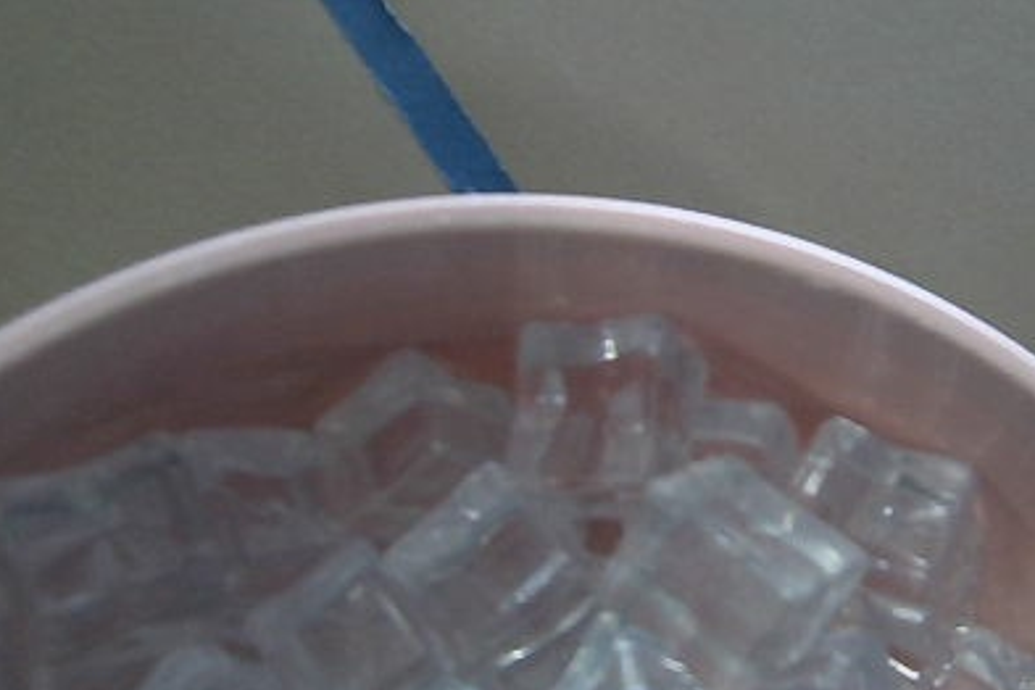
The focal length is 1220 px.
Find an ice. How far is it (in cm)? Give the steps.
Position in the image: (693, 585)
Edges: (634, 511), (812, 641)
Size in pixels = √((812 − 634)² + (641 − 511)²) = 220 px
Physical size ≈ 2.8 cm
Depth = focal length × physical size / size in pixels = 1220 × 2.8 / 220 = 15.5 cm
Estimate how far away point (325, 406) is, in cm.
17.5
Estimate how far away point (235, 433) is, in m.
0.166
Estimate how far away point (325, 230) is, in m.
0.121
